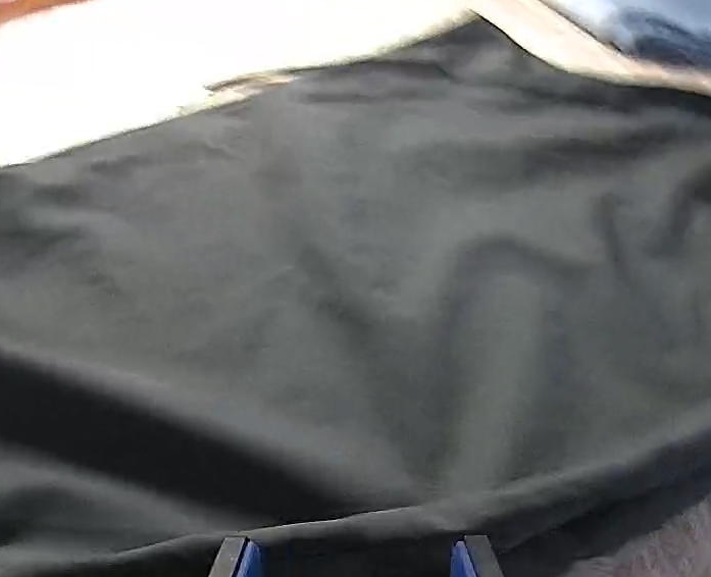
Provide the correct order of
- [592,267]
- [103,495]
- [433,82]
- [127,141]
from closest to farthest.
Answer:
[103,495], [592,267], [127,141], [433,82]

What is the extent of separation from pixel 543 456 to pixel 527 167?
139 millimetres

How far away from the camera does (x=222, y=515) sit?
145 millimetres

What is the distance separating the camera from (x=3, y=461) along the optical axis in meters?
0.146

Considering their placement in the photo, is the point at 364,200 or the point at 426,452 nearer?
the point at 426,452

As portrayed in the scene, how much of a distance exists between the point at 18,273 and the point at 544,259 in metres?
0.184

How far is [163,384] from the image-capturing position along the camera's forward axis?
0.533 ft

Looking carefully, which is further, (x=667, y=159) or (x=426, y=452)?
(x=667, y=159)

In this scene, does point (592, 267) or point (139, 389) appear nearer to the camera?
point (139, 389)

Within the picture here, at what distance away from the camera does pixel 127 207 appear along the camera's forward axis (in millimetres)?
224

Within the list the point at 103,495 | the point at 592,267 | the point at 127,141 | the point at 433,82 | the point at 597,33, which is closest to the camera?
the point at 103,495

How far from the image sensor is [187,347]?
17.6 cm

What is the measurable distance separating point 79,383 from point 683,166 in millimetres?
284

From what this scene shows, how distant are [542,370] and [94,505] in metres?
0.132

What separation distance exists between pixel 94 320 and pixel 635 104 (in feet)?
0.918

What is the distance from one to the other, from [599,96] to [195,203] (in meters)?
0.206

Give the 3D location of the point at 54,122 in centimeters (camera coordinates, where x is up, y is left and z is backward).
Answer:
(8.9, 15.0, -28.6)

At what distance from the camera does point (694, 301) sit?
218 millimetres

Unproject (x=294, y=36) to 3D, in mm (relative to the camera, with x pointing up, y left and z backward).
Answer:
(158, 37, -367)

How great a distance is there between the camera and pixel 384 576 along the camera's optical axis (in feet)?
0.433

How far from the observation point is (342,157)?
25.1 cm

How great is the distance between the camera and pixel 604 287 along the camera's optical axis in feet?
0.697

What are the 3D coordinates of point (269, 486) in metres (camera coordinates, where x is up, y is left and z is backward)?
(-0.048, 0.021, -0.147)
